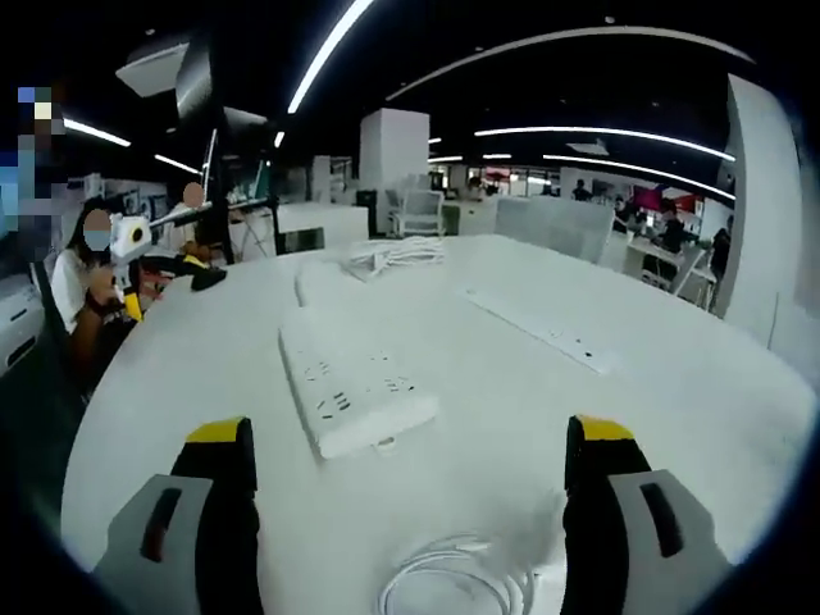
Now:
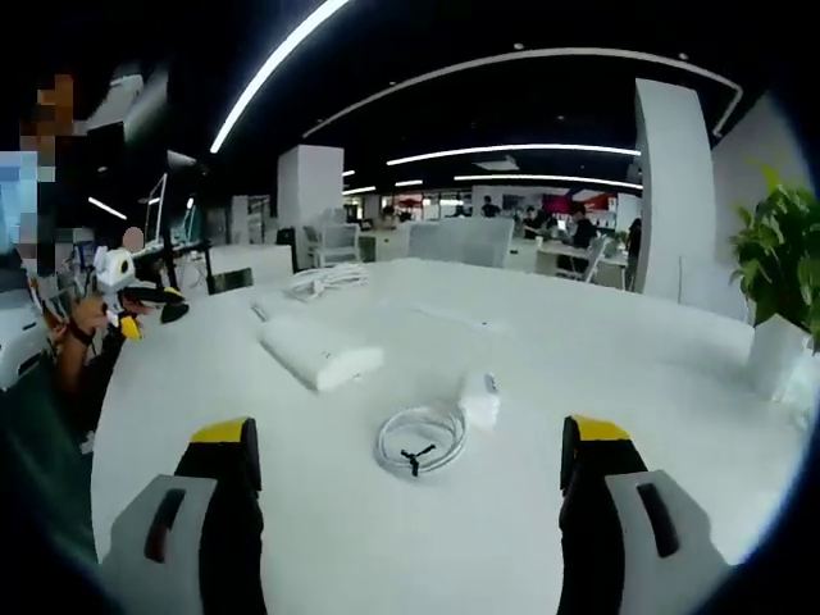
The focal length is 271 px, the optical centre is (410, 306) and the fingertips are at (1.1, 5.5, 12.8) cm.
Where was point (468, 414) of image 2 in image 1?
[543, 578]
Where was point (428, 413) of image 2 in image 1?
[476, 563]
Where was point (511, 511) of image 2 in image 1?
out of view
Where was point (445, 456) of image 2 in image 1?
out of view
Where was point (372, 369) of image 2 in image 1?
[417, 424]
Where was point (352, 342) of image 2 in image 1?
[398, 370]
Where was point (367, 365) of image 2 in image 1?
[408, 420]
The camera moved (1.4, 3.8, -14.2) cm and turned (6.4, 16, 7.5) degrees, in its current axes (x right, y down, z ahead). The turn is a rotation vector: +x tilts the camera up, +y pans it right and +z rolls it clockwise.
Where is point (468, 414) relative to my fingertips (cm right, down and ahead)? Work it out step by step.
Match in image 1: (543, 578)
Lens distortion: too large to triangulate
Depth ≈ 21.1 cm
Right of the camera ≈ 4.9 cm
Down from the camera ≈ 9.1 cm
From the fingertips = (right, down, depth) - fingertips = (4.9, 9.1, 21.1) - (1.1, 5.5, 12.8) = (3.8, 3.6, 8.3) cm
Between the fingers? no
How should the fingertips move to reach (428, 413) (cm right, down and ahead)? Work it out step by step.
Match in image 1: (476, 563)
Lens distortion: too large to triangulate
Depth ≈ 22.8 cm
Right of the camera ≈ 1.6 cm
Down from the camera ≈ 9.6 cm
From the fingertips = (right, down, depth) - fingertips = (1.6, 9.6, 22.8) - (1.1, 5.5, 12.8) = (0.5, 4.1, 10.0) cm
Between the fingers? no
